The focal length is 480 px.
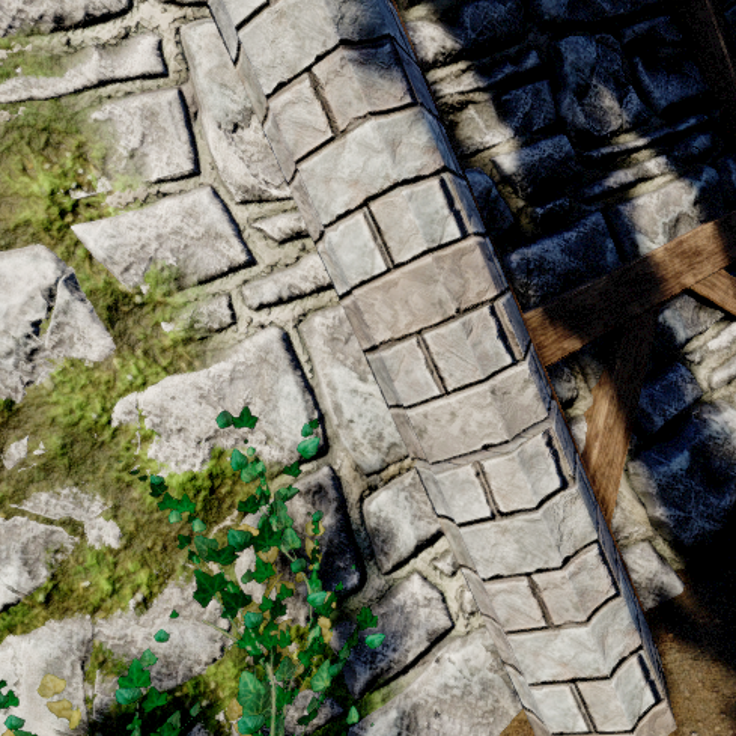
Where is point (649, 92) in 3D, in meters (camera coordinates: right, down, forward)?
(1.71, -1.67, 2.80)

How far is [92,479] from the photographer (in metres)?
1.84

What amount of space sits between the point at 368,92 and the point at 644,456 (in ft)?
7.23

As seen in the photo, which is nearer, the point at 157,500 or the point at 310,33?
the point at 310,33

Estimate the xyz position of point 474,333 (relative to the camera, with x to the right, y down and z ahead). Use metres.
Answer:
(0.39, -0.12, 1.70)

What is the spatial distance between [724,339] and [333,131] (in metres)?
2.55

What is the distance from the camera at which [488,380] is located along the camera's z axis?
1.70 metres

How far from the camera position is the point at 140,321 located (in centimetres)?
193

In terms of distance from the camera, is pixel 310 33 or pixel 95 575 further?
pixel 95 575

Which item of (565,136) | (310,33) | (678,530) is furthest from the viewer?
(565,136)

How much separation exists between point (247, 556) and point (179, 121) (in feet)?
5.84

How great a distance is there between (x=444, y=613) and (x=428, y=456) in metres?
0.90

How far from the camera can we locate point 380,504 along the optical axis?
2.16 m

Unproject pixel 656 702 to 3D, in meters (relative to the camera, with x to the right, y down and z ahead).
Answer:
(1.16, 1.34, 1.84)

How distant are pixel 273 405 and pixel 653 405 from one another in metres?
2.00

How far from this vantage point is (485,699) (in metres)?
2.26

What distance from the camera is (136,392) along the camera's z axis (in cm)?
191

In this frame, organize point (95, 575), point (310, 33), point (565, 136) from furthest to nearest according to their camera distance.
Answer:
point (565, 136) → point (95, 575) → point (310, 33)

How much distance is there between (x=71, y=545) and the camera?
1.81 meters

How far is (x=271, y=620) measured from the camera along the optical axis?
166cm

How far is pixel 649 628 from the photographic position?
89.4 inches

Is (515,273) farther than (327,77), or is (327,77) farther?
(515,273)

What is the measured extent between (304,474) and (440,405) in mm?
691
